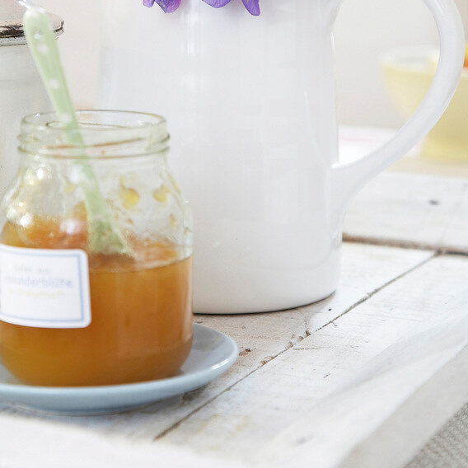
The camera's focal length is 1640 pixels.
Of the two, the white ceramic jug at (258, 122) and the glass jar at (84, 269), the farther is the white ceramic jug.
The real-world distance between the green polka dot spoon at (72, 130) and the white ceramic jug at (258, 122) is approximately 0.14 m.
